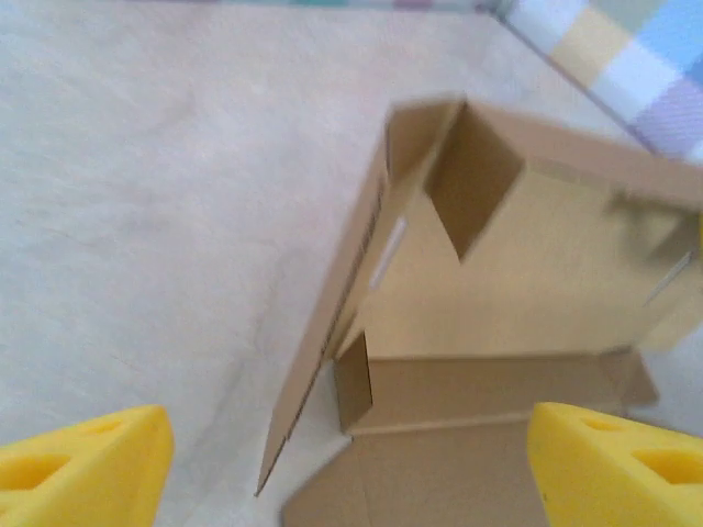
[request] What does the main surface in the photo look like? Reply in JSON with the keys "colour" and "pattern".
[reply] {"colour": "pale grey-white", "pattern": "faint marbling"}
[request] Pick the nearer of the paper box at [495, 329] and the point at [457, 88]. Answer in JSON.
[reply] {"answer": "paper box at [495, 329]"}
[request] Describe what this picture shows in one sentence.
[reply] An open, partly unfolded brown cardboard box sits on a pale surface in front of two yellow gripper fingers, with a pastel checked pattern in the top right corner.
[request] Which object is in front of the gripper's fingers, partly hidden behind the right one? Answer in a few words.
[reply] an open cardboard box
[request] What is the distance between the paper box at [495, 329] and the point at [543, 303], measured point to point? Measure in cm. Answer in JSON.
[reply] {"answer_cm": 2.9}
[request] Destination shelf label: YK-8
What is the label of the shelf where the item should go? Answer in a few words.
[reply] YK-8
